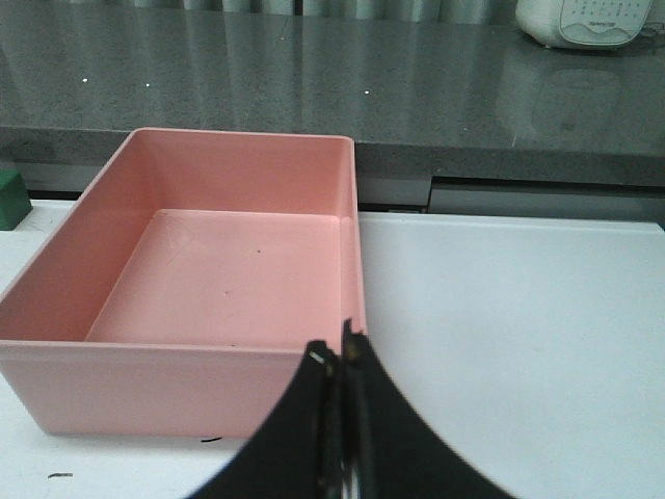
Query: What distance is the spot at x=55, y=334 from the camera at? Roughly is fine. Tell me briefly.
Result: Maybe 39 cm.
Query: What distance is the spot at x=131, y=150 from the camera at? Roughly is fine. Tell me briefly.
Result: Maybe 54 cm.
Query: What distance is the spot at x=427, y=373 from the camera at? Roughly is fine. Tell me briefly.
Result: Maybe 43 cm.
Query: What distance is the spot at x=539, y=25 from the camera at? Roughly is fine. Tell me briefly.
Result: Maybe 93 cm.
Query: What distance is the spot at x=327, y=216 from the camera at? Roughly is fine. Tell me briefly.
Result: Maybe 61 cm.
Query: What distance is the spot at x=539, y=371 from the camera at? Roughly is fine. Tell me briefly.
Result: Maybe 44 cm.
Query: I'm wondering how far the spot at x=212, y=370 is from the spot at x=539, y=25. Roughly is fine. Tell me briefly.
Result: It comes to 89 cm.
